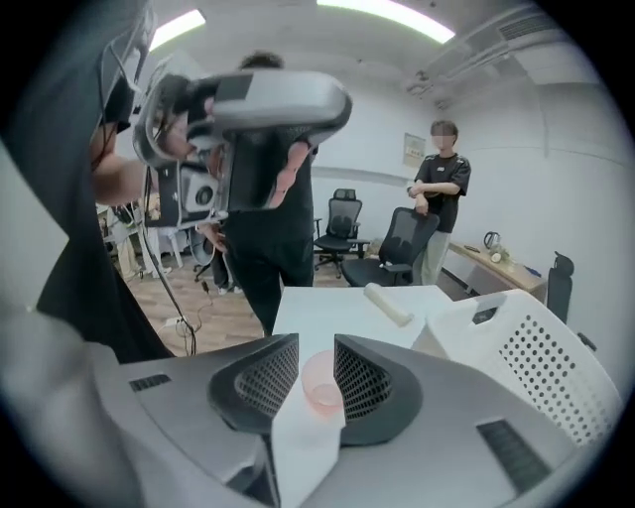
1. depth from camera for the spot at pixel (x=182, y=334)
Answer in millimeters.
Roughly 956 millimeters.
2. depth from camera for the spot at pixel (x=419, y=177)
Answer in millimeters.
Roughly 1073 millimeters.
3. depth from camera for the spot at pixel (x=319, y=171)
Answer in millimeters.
Roughly 2095 millimeters.
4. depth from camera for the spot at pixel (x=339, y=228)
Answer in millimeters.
Roughly 2187 millimeters.
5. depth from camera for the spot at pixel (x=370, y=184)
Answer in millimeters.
Roughly 2232 millimeters.
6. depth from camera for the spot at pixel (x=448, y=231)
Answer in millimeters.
Roughly 986 millimeters.
